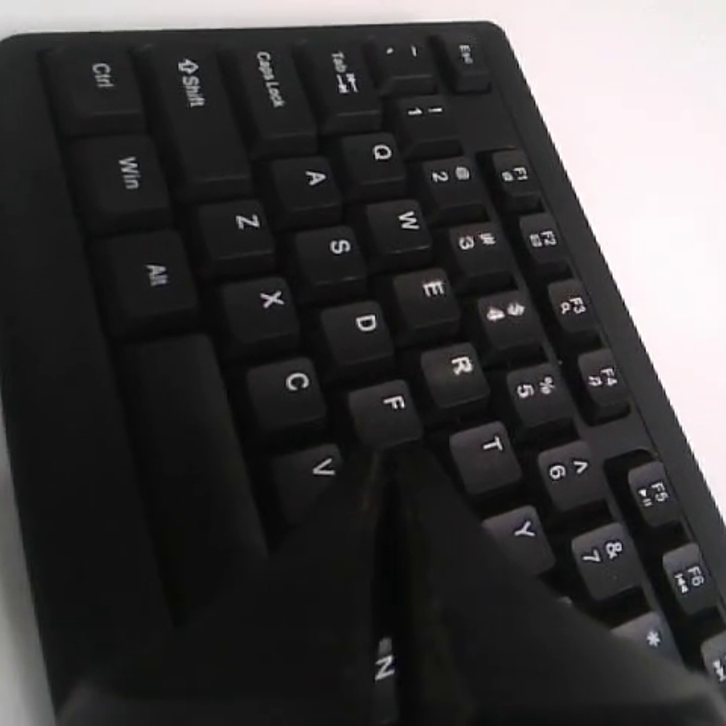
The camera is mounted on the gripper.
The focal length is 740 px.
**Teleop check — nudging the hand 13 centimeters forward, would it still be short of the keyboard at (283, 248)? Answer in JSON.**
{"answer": false}

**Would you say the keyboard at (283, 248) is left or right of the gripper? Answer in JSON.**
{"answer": "left"}

